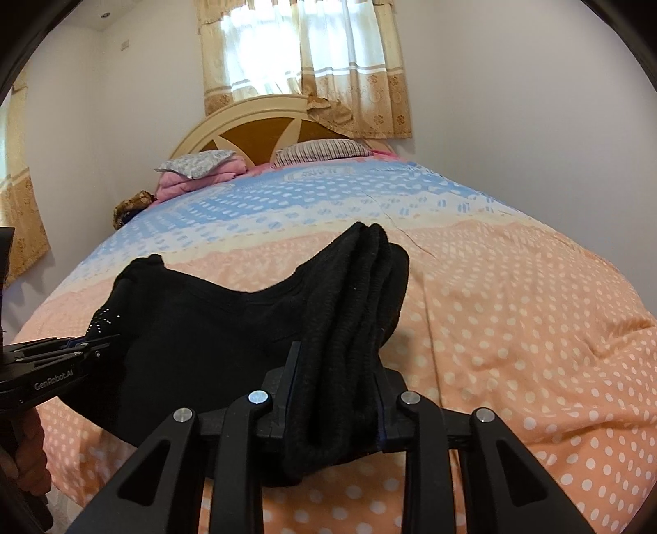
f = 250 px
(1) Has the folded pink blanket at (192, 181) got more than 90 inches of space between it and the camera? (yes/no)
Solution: No
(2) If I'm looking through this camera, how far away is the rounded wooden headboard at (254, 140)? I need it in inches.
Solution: 61.0
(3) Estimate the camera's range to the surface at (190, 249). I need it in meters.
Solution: 0.489
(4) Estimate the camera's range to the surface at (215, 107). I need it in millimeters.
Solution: 1383
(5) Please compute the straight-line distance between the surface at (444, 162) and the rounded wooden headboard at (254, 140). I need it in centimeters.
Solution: 148.8
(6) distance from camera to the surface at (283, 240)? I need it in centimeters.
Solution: 45.0
